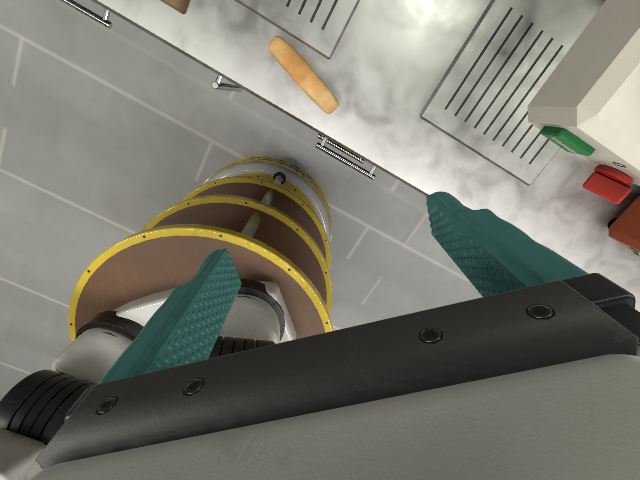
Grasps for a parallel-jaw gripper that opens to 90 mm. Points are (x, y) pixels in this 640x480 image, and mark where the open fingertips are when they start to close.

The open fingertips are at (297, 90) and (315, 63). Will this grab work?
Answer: Yes

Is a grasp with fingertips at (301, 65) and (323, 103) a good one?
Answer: No

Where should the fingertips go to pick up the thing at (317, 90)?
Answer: [[292, 90], [317, 62]]

